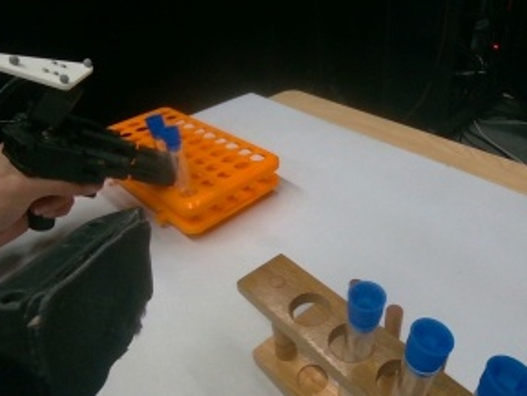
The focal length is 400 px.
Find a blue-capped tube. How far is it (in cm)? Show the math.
Position in the image: (429, 342)
Edges: (403, 359), (440, 369)
Size in the image = √((440 − 403)² + (369 − 359)²) = 38 px
Real size ≈ 1.4 cm
Distance from the camera = focal length × real size / size in the image = 400 × 1.4 / 38 = 14.7 cm
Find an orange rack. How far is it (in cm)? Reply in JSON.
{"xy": [230, 166], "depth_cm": 41.7}
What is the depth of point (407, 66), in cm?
154.3
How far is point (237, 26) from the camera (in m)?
1.464
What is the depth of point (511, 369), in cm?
13.8
